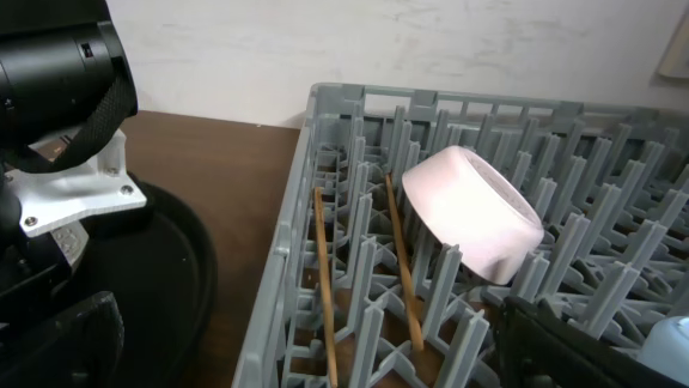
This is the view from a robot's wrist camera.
Left/right offset of the stick located at (325,291) with respect to the end effector in metres? Return JSON. Count left as positive.
Answer: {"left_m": -0.017}
the white-pink bowl located at (475,212) less than 0.31 meters from the end effector fingertips
Return JSON.
Answer: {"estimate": true}
Report the depth value at the stick located at (325,291). Answer in metres. Return JSON.
Answer: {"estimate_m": 0.299}
